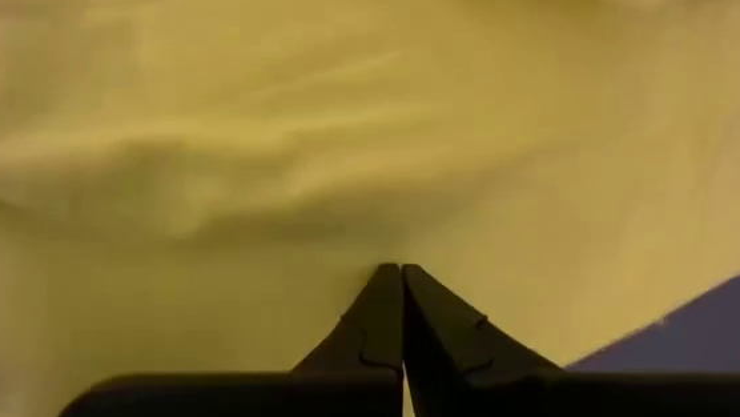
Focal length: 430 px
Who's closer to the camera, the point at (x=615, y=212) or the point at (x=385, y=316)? point at (x=385, y=316)
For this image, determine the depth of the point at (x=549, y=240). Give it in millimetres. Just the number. 132
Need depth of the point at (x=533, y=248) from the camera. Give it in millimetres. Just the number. 131
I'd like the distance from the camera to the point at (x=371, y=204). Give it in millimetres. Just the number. 108
